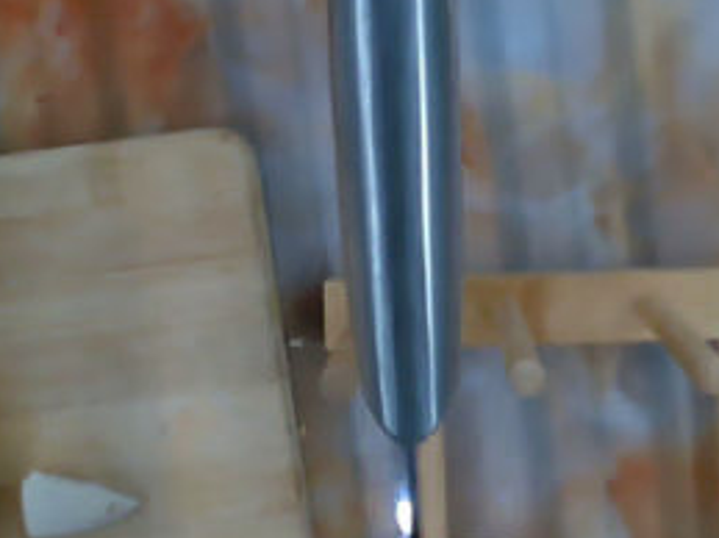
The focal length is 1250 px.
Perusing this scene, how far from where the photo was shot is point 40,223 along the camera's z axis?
15.31 inches

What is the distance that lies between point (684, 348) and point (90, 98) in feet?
0.662

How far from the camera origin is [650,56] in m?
0.388

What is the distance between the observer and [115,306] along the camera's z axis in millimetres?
390

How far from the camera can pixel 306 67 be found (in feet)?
1.298

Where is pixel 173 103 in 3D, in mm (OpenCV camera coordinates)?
(-59, -52, 400)

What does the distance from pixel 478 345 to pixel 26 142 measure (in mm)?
157

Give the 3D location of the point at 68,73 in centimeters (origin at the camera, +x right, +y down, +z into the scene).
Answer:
(-9.2, -6.2, 40.1)

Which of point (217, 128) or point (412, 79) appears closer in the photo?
point (412, 79)

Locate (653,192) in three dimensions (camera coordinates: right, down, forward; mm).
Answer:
(93, -24, 392)

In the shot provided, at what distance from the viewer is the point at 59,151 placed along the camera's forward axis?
15.26 inches

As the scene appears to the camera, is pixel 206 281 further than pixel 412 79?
Yes

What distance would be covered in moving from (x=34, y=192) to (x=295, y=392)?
0.334 feet

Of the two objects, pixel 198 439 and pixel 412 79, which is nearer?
pixel 412 79

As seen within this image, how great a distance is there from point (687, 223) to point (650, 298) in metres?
0.030

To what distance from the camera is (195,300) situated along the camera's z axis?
0.388 meters

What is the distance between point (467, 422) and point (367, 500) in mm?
41

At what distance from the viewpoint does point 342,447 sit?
40.6 centimetres

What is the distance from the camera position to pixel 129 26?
0.398 m

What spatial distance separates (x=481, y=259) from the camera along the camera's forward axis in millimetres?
399

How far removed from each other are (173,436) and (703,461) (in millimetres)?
169
